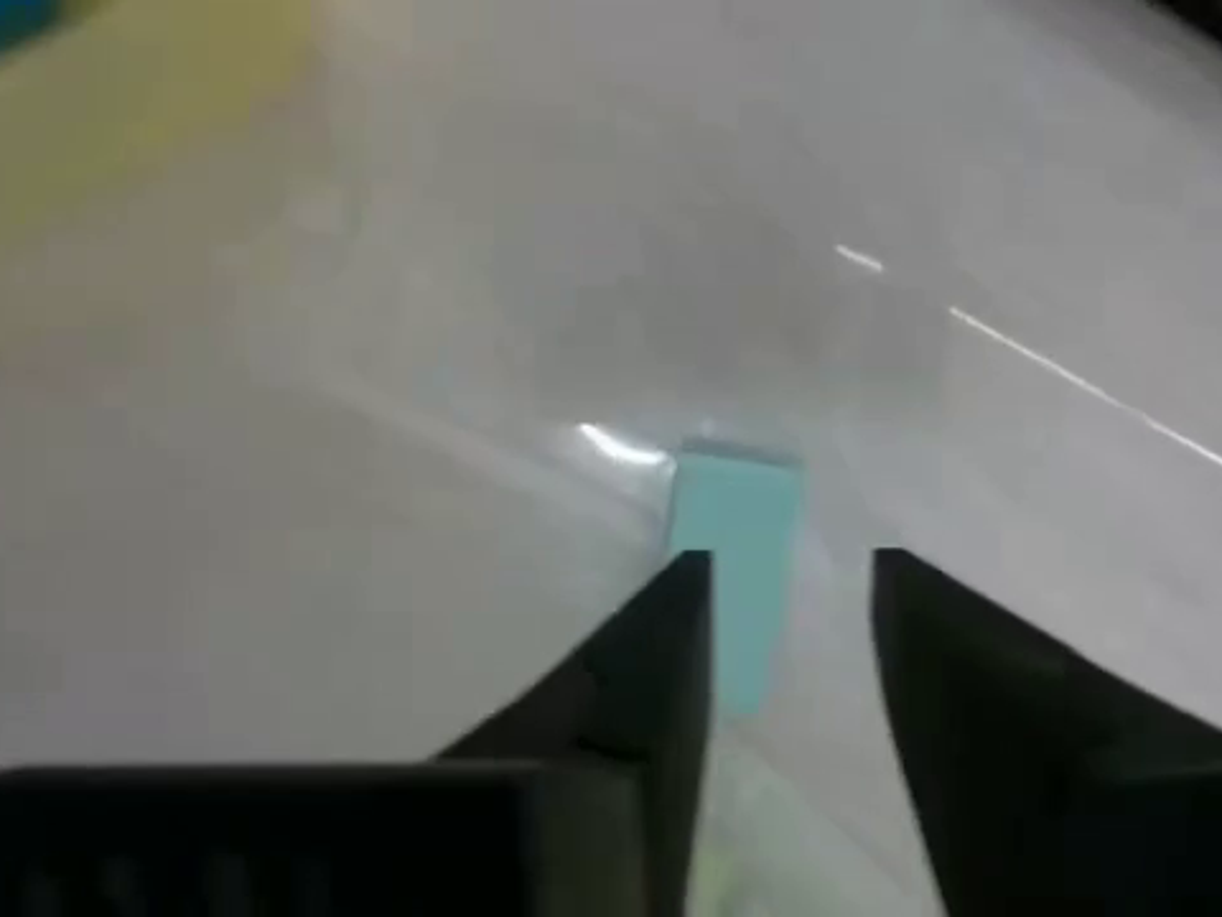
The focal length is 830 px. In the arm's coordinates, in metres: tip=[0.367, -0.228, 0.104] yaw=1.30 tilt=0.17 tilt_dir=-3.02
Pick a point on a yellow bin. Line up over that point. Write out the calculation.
Yellow bin: at (67, 113)
Where the gripper would land: (801, 440)
Error right in the image ≈ -0.176 m
Error up in the image ≈ 0.079 m
Image right, in the arm's axes = (cos(yaw), sin(yaw)) = (cos(1.30), sin(1.30)) = (0.267, 0.964)
Image up, in the arm's axes = (-sin(yaw), cos(yaw)) = (-0.964, 0.267)
Move = error right * image right + error up * image up = -0.176 * (0.267, 0.964) + 0.079 * (-0.964, 0.267) = (-0.123, -0.149) m
Goal = tip + move = (0.367, -0.228) + (-0.123, -0.149) = (0.244, -0.377) m
Length of the move = sqrt((-0.123)^2 + (-0.149)^2) = 0.193 m
Lined up before moving (within 0.02 m)? 0.193 >= 0.02, so no
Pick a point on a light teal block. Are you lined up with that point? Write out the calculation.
Light teal block: at (734, 495)
Where the gripper would land: (801, 440)
Error right in the image ≈ -0.016 m
Error up in the image ≈ -0.012 m
Image right, in the arm's axes = (cos(yaw), sin(yaw)) = (cos(1.30), sin(1.30)) = (0.267, 0.964)
Image up, in the arm's axes = (-sin(yaw), cos(yaw)) = (-0.964, 0.267)
Move = error right * image right + error up * image up = -0.016 * (0.267, 0.964) + (-0.012) * (-0.964, 0.267) = (0.007, -0.019) m
Goal = tip + move = (0.367, -0.228) + (0.007, -0.019) = (0.374, -0.247) m
Length of the move = sqrt(0.007^2 + (-0.019)^2) = 0.02025 m
Lined up (within 0.02 m)? 0.02025 >= 0.02, so no
